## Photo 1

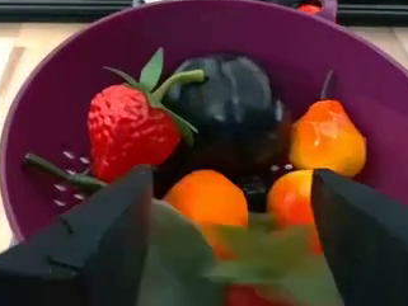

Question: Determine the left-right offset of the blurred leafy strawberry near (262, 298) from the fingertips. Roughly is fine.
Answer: 10mm to the right

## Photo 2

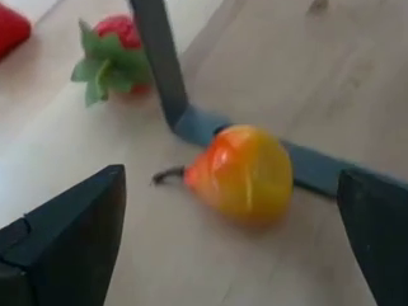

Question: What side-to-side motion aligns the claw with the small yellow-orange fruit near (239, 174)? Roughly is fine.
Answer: 3mm to the right

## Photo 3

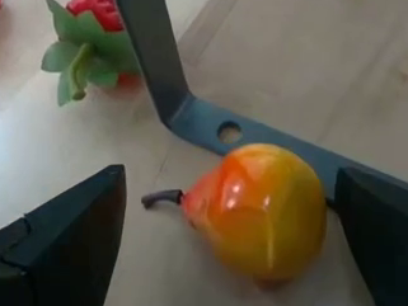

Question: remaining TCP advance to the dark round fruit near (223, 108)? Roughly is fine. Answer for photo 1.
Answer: 55mm

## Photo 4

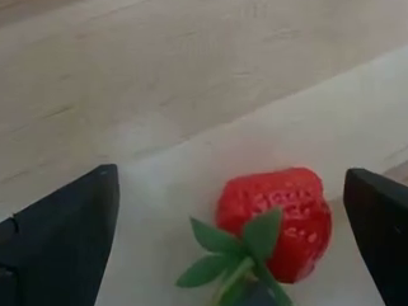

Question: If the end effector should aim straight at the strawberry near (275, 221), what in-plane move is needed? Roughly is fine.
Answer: 10mm to the right and 5mm down

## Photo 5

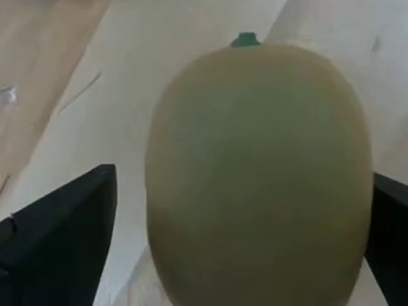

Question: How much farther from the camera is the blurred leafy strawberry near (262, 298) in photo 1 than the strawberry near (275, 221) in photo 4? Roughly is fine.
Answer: 21mm

